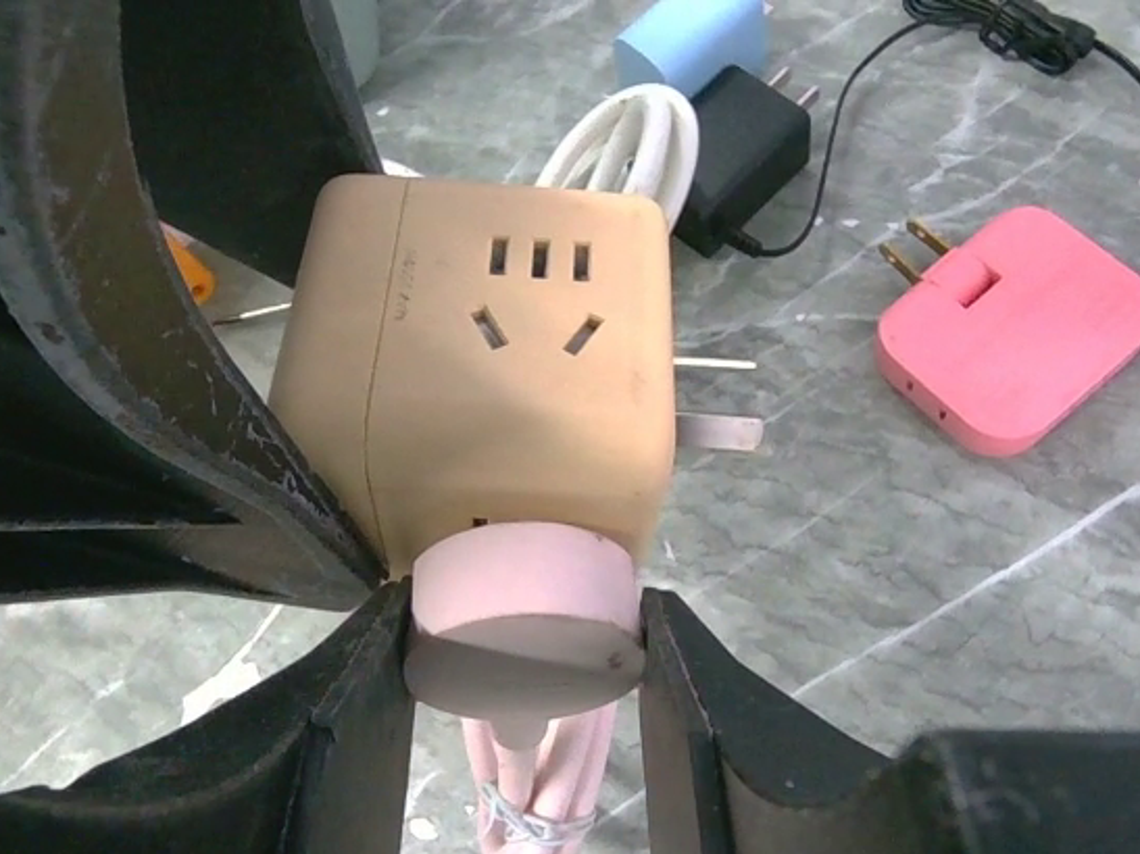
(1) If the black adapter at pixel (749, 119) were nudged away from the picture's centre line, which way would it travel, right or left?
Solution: Right
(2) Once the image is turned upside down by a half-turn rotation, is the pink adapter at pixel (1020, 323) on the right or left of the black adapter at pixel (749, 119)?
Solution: Left
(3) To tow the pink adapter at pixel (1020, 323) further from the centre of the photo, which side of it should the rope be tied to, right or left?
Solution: Right
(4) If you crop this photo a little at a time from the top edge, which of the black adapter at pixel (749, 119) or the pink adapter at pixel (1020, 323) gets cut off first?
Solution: The black adapter
